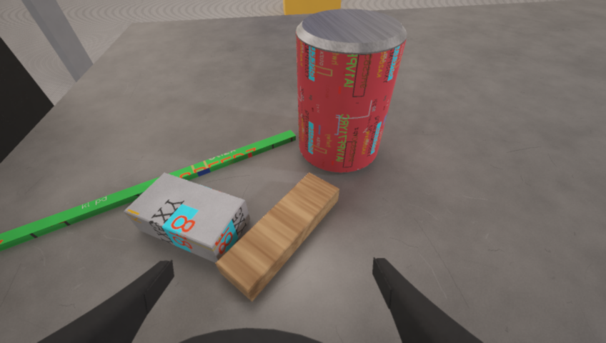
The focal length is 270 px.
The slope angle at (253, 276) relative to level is 0°.
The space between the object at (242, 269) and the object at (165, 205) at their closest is 0.4 centimeters.
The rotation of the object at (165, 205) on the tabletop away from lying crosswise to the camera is 22°.
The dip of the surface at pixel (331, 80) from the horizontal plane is 90°.
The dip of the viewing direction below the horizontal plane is 46°.
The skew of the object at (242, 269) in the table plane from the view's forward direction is 38°.
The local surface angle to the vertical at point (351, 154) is 0°.
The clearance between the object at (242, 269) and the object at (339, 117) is 1.7 centimeters.
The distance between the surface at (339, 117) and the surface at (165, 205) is 13.4 centimeters.
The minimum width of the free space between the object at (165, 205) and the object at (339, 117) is 7.2 centimeters.
